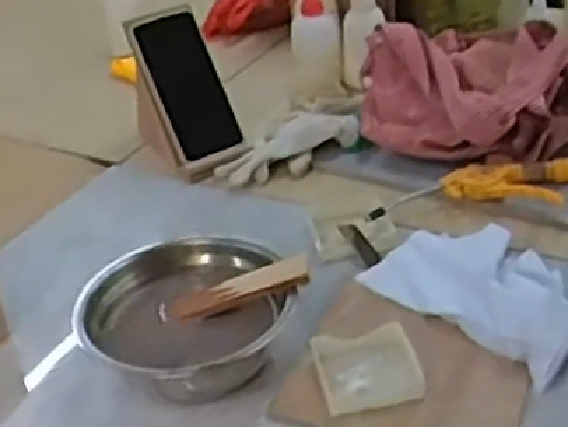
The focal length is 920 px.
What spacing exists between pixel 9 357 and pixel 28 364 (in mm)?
31

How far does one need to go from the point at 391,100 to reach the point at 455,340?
1.182 feet

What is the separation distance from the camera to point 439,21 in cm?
124.0

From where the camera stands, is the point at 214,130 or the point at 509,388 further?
the point at 214,130

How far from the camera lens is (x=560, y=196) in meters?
0.87

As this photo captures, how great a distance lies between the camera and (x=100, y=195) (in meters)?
1.02

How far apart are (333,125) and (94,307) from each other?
1.304ft

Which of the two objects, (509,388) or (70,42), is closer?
(509,388)

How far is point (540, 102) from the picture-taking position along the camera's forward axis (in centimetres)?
95.4

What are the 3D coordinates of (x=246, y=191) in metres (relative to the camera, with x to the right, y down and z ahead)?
(-0.040, -0.025, 1.009)

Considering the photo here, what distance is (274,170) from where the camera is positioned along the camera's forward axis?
1.02 meters

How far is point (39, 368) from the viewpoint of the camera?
0.81m

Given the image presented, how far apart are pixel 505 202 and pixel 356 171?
0.18 m

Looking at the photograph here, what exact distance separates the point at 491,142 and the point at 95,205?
0.43 meters

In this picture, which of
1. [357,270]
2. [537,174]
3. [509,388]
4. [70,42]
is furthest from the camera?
[70,42]

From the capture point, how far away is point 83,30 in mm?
1395

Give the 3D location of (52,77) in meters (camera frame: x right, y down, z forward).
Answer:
(-0.333, -0.195, 1.327)

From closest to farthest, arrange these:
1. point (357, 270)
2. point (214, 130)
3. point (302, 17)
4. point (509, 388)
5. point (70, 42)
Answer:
point (509, 388)
point (357, 270)
point (214, 130)
point (302, 17)
point (70, 42)

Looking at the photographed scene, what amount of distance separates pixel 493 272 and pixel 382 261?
11.2cm

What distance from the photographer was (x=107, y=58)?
1359 millimetres

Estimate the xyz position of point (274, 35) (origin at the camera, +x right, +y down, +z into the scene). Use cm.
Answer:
(-1.4, -26.7, 138.1)

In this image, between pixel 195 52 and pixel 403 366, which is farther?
pixel 195 52

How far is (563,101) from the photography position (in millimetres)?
996
